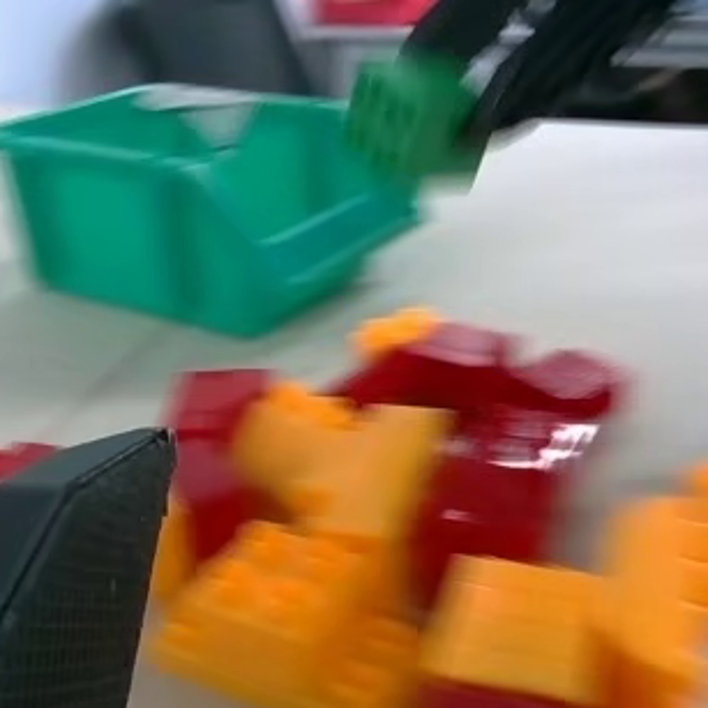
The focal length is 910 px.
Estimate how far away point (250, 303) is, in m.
0.38
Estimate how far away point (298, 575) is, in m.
0.20
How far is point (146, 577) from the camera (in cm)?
9.4
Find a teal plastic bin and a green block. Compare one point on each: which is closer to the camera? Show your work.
Teal plastic bin: at (224, 231), depth ≈ 35.8 cm
Green block: at (409, 104), depth ≈ 29.4 cm
Compare the depths: 29.4 < 35.8
Closer: green block
